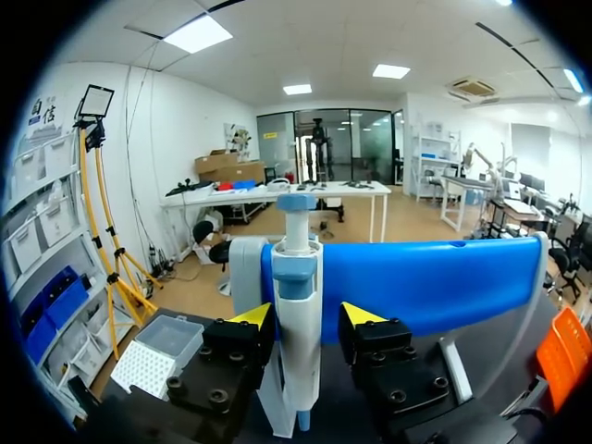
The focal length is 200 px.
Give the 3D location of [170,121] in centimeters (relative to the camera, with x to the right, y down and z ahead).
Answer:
(-190.0, -154.6, 194.1)

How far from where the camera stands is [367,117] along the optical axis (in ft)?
15.320

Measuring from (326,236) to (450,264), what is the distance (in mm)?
2430

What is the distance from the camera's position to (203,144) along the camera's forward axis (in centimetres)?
279.8

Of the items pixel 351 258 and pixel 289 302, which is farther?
pixel 351 258

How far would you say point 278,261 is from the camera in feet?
0.267

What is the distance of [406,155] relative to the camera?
4.031m

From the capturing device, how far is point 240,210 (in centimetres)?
298.9

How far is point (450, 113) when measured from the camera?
306.6 cm

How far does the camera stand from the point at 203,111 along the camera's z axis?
8.585 ft

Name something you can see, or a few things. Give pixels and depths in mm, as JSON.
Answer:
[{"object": "blue stand", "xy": [425, 282], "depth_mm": 104}]

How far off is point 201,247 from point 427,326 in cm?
217.4

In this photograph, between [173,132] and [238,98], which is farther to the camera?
[238,98]

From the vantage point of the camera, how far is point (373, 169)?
5243 millimetres

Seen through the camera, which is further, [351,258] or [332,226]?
[332,226]

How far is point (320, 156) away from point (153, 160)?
2363 mm

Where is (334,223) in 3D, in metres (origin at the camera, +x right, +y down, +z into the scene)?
(0.421, -0.125, 2.920)

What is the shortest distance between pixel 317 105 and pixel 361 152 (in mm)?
1819
